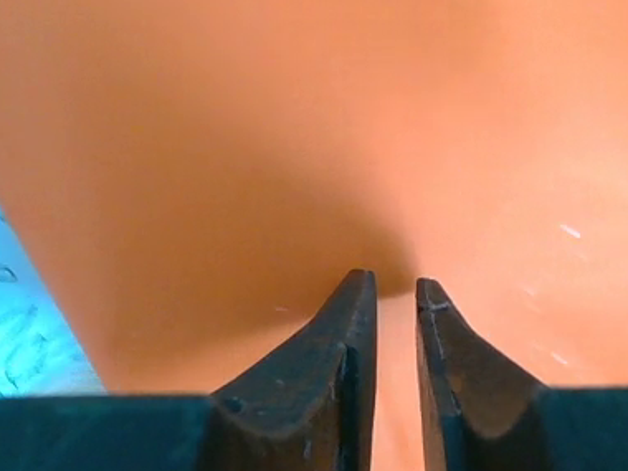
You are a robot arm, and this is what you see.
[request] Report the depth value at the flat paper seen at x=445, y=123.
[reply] 16 cm
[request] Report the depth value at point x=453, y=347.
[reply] 10 cm
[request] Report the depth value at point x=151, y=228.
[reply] 15 cm
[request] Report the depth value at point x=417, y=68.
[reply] 15 cm
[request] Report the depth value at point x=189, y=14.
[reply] 14 cm
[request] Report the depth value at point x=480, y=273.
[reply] 17 cm
